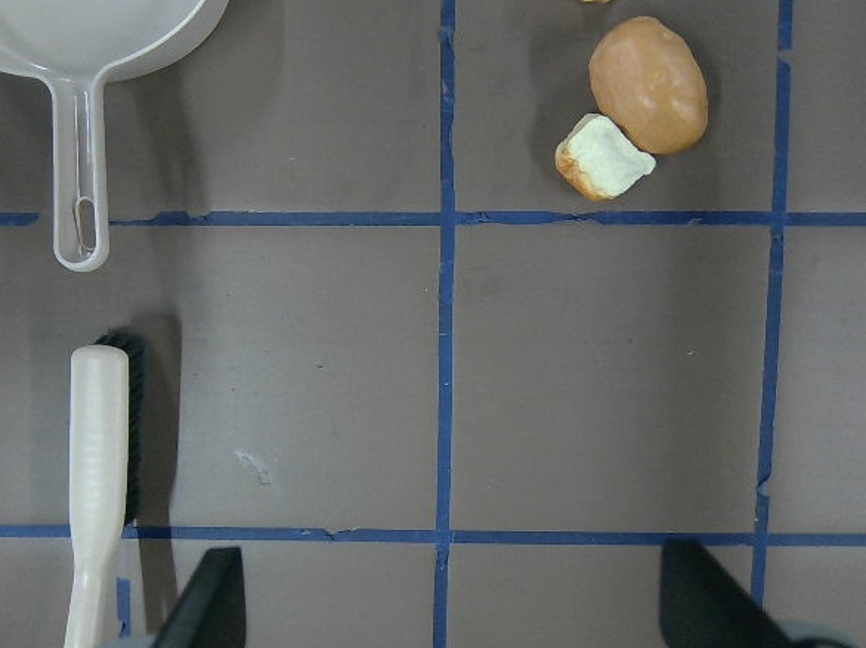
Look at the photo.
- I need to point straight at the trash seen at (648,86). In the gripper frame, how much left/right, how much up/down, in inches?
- 5.8 in right, 6.7 in up
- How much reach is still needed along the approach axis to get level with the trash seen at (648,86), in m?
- 0.299 m
